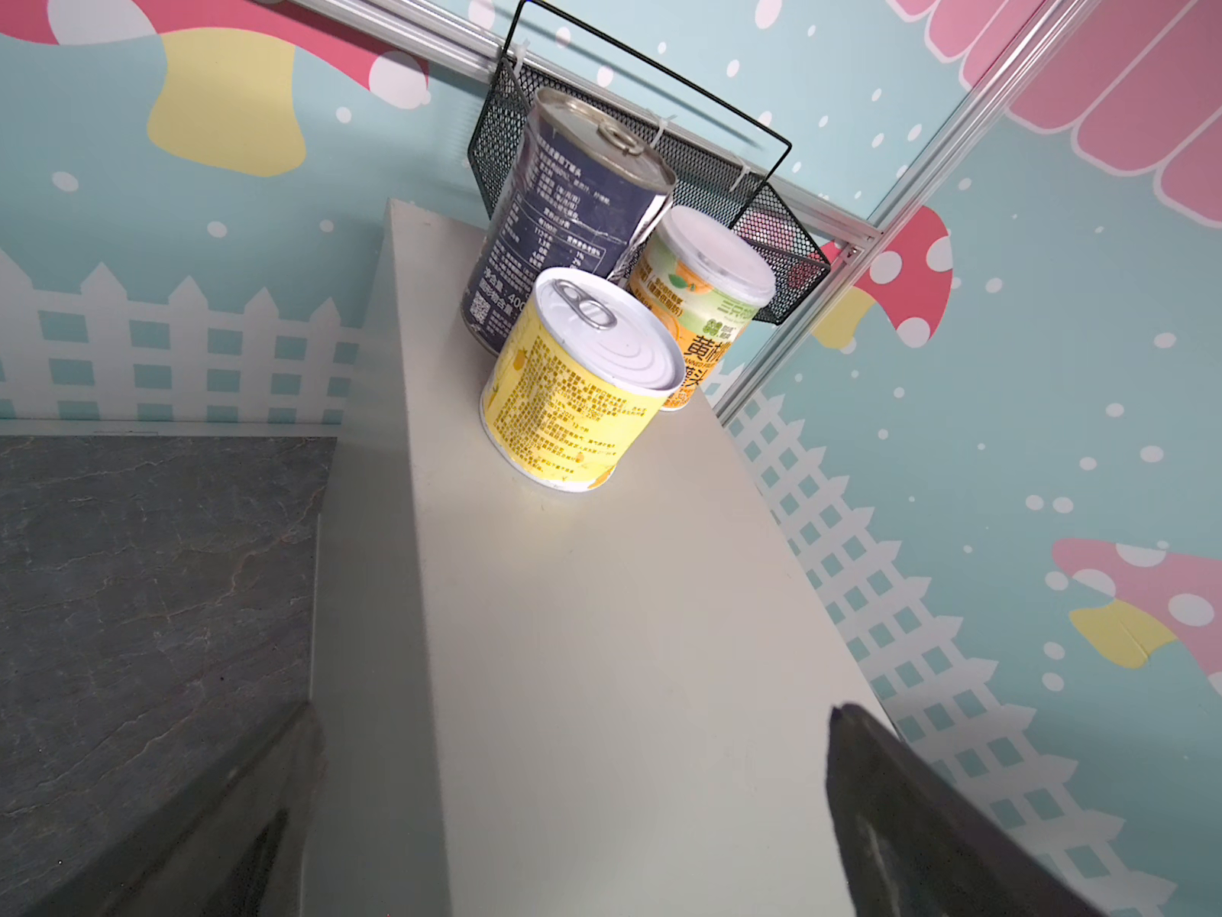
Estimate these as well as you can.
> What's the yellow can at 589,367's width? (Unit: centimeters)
The yellow can at 589,367 is approximately 6.7 cm in width.
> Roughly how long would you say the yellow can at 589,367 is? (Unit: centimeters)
A ruler laid along the yellow can at 589,367 would read about 9.6 cm.
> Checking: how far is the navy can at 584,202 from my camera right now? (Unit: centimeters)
From where the picture was taken, the navy can at 584,202 is about 22.2 cm away.
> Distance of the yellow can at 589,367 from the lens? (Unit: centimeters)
The depth of the yellow can at 589,367 is 19.3 cm.
